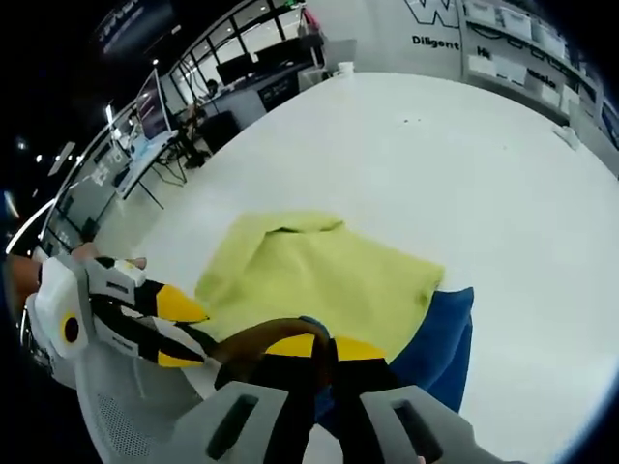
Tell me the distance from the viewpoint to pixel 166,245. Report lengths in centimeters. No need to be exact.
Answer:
34
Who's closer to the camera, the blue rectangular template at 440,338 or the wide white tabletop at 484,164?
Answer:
blue rectangular template
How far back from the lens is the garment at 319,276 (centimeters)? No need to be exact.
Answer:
19
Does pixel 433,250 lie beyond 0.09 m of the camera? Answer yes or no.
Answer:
yes
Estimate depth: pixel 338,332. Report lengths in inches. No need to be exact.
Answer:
7
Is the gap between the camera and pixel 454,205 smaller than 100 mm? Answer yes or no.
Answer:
no
